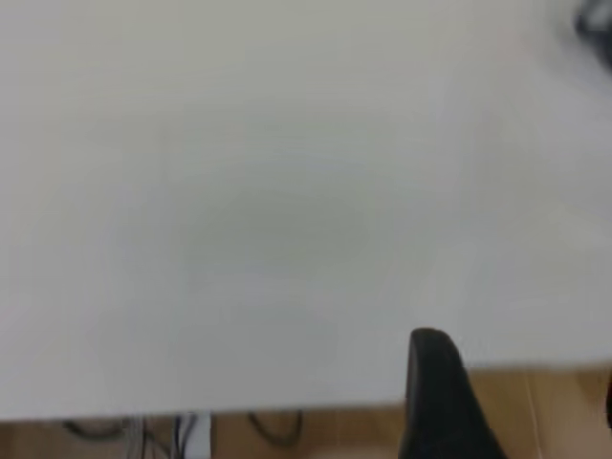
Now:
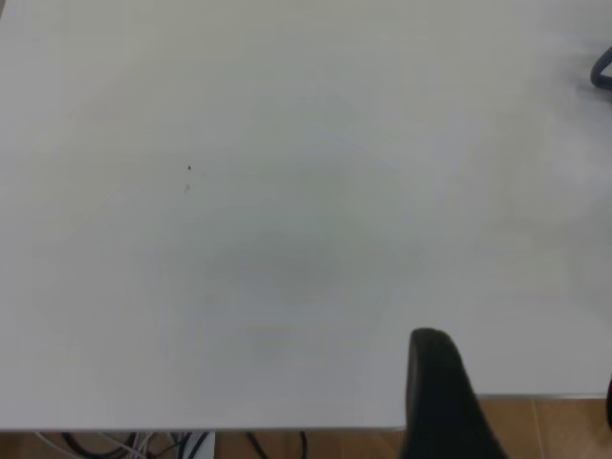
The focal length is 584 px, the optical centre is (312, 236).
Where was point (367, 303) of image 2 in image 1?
[356, 280]
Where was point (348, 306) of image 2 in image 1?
[337, 284]
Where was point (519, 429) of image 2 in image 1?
[510, 393]
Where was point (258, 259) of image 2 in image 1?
[244, 238]
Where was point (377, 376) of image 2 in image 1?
[367, 354]
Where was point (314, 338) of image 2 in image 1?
[302, 317]
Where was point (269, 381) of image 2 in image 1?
[258, 361]
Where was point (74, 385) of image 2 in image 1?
[59, 370]
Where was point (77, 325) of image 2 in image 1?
[61, 309]
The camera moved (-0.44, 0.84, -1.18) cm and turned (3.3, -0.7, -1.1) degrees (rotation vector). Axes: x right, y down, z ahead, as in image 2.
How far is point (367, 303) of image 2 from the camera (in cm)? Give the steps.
In image 1: (356, 280)
Lens distortion: small
Corrected for the turn = (356, 280) rotated by (-3.3, 0.7, 1.1) degrees = (362, 315)
Disparity in y = 315 − 303 = 12 px
Pixels from centre = 315 − 236 = 79 px
Depth = (focal length × move down − pixels from centre × move ahead) ÷ disparity = (584 × 0.84 − 79 × (-1.18)) ÷ 12 = (490.56 − (-93.22)) ÷ 12 = 583.78 ÷ 12 = 48.6 cm
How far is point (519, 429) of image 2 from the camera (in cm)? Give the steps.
In image 1: (510, 393)
Lens distortion: small
Corrected for the turn = (510, 393) rotated by (-3.3, 0.7, 1.1) degrees = (518, 434)
Disparity in y = 434 − 429 = 5 px, too small to triangulate
Depth ≈ 147.1 cm
